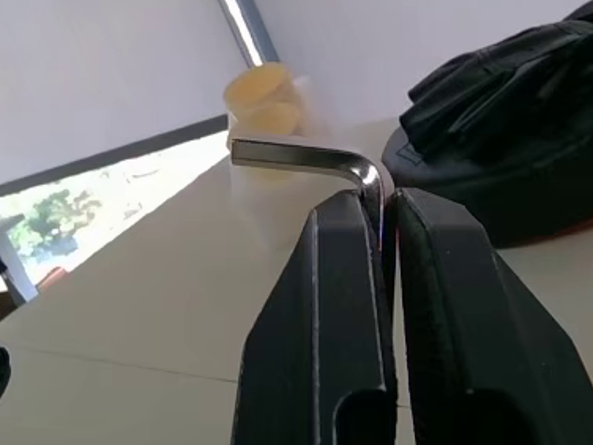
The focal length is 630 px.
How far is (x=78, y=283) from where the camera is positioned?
0.610 m

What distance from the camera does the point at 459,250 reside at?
74mm

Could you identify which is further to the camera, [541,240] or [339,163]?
[541,240]

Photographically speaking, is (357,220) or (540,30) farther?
(540,30)

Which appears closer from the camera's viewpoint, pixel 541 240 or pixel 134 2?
pixel 541 240

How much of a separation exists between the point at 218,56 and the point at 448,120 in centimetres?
79.1

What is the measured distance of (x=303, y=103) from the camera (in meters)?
0.542

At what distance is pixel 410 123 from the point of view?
15.81 inches

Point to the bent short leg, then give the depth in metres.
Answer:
(302,157), 0.105 metres

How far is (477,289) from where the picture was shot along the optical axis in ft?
0.225

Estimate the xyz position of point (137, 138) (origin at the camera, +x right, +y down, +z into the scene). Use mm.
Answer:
(-295, -158, 1154)

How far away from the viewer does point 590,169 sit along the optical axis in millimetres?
337

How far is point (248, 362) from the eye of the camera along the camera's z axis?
67 mm

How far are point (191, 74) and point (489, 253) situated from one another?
1104 mm

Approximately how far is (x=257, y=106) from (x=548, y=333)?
0.451 m

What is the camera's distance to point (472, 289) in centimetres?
6.8

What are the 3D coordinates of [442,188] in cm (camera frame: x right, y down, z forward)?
(8.3, -2.0, 35.6)

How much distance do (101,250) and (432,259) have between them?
2.068 ft
